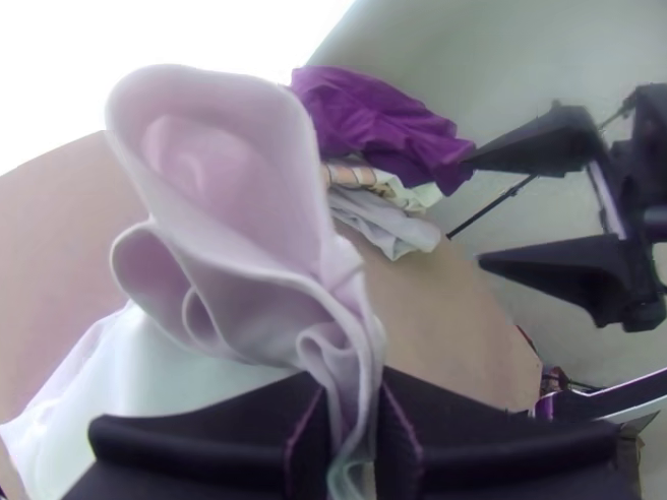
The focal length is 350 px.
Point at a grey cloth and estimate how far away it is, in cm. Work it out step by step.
Pixel: (400, 233)
Opposite edges: (371, 241), (390, 202)
Apparent span = √((390 − 371)² + (241 − 202)²) = 43 px
Physical span ≈ 5.9 cm
Distance from the camera = focal length × physical span ÷ apparent span = 350 × 5.9 ÷ 43 = 48.0 cm
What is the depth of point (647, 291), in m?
0.126
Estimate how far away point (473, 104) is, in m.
1.464
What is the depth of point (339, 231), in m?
0.454
